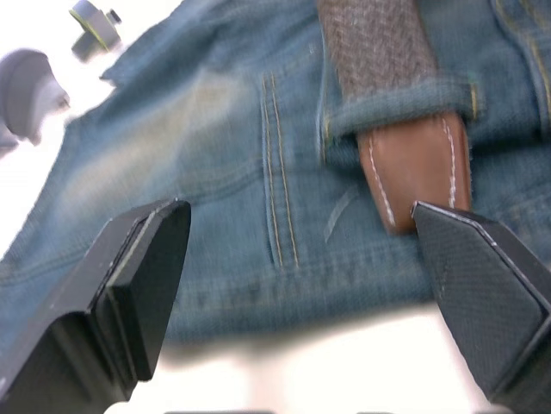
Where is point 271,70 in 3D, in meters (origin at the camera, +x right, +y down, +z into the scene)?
(-0.002, -0.072, 0.179)

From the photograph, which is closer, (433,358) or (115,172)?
(433,358)

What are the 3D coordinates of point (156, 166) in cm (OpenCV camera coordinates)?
(-6.1, -2.0, 17.5)

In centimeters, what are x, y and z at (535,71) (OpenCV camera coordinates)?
(7.9, -4.1, 10.2)

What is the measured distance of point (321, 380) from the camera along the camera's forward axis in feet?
0.334

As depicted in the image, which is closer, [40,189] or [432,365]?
[432,365]

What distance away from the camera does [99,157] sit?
0.226 meters

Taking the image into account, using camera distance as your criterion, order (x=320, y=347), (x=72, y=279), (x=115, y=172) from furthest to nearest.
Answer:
(x=115, y=172) > (x=320, y=347) > (x=72, y=279)

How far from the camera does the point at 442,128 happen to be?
0.098 metres

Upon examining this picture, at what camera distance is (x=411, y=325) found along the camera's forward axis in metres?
0.098

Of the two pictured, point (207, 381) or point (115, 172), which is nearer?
point (207, 381)

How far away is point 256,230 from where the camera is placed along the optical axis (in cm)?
12.8

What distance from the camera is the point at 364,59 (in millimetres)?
115

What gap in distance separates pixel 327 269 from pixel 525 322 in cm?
5.8

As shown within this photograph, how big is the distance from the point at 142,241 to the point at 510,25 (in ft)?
0.456

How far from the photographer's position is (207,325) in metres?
0.118

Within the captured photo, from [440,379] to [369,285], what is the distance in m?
0.029

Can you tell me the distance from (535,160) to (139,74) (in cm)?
22.3

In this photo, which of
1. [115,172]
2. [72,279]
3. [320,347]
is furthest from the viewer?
[115,172]

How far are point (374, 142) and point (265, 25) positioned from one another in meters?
0.138

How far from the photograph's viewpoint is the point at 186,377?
0.409ft

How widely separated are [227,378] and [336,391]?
0.039 metres

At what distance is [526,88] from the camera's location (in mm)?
101
